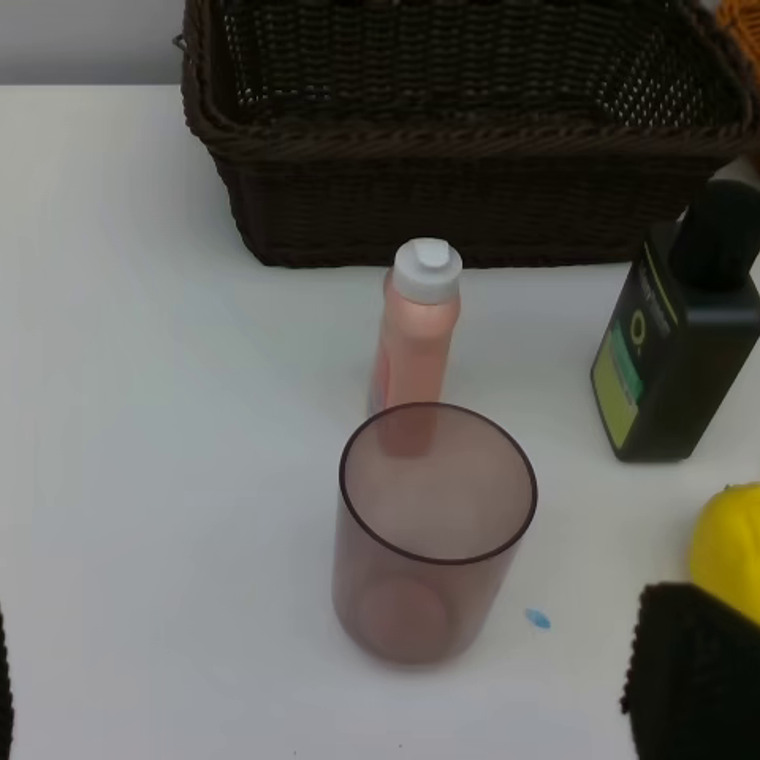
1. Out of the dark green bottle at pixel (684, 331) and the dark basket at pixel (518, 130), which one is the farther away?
the dark basket
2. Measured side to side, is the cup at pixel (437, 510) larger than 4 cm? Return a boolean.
true
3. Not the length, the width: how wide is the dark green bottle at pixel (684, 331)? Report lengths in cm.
about 6.4 cm
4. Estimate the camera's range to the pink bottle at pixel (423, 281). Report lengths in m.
about 0.389 m
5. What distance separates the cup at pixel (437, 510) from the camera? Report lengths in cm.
about 37.1 cm
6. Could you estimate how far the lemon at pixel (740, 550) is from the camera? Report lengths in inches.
about 15.0 in
